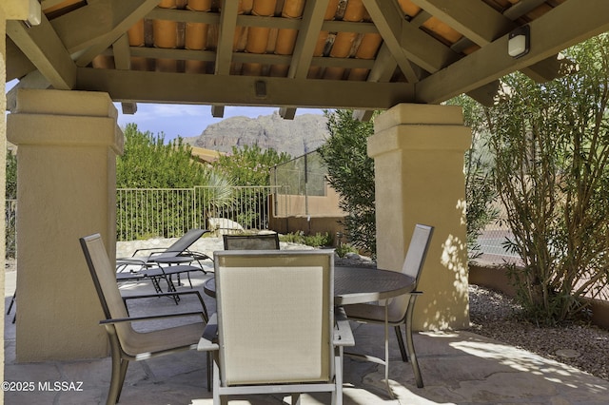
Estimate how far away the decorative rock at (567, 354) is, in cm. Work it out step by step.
Endpoints: (555, 353), (580, 353)
Real span: about 19.6 cm
Span in pixels = 580 - 555 = 25 px
Focal length: about 500 px
Depth = focal length * real span / span in pixels = 500 * 19.6 / 25 = 392.0 cm
